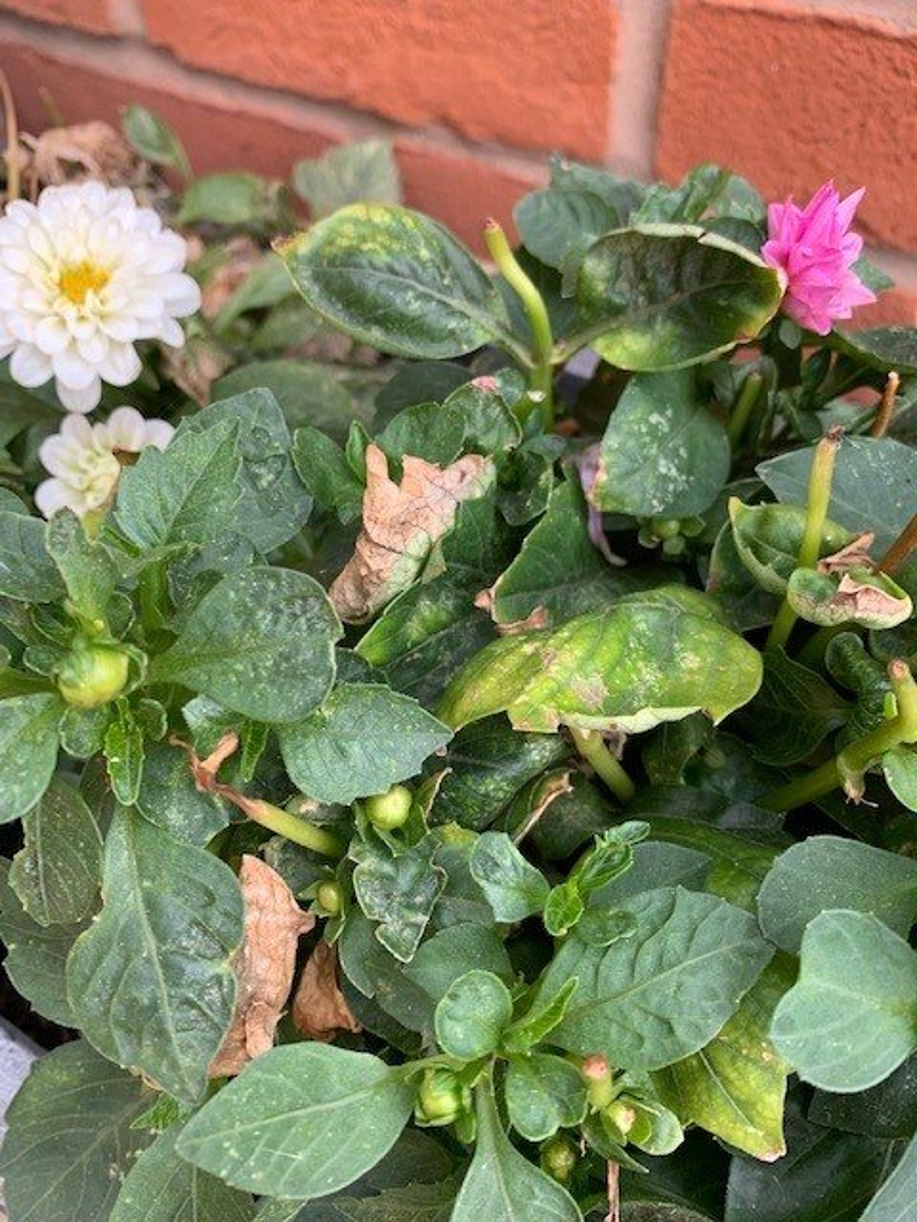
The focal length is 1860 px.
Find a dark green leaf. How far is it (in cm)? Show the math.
Pixel: (159, 959)
Edge pixels: (151, 825), (170, 1093)
Span in the image = √((170 − 151)² + (1093 − 825)²) = 269 px
True span ≈ 6.9 cm
Distance from the camera = focal length × true span ÷ span in the image = 1860 × 6.9 ÷ 269 = 47.7 cm
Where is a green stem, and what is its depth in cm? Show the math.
Pixel: (810, 527)
Edge pixels: (776, 648), (835, 428)
Span in the image = √((835 − 776)² + (648 − 428)²) = 228 px
True span ≈ 6.0 cm
Distance from the camera = focal length × true span ÷ span in the image = 1860 × 6.0 ÷ 228 = 48.9 cm
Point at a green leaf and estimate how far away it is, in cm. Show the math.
Pixel: (612, 671)
Edge pixels: (444, 697), (757, 652)
Span in the image = √((757 − 444)² + (697 − 652)²) = 316 px
True span ≈ 8.3 cm
Distance from the camera = focal length × true span ÷ span in the image = 1860 × 8.3 ÷ 316 = 48.9 cm
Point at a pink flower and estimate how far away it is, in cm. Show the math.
Pixel: (818, 258)
Edge pixels: (816, 191), (826, 335)
Span in the image = √((826 − 816)² + (335 − 191)²) = 144 px
True span ≈ 4.1 cm
Distance from the camera = focal length × true span ÷ span in the image = 1860 × 4.1 ÷ 144 = 53.0 cm
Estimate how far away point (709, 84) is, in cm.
71.9
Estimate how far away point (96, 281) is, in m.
0.628
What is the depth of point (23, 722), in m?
0.466
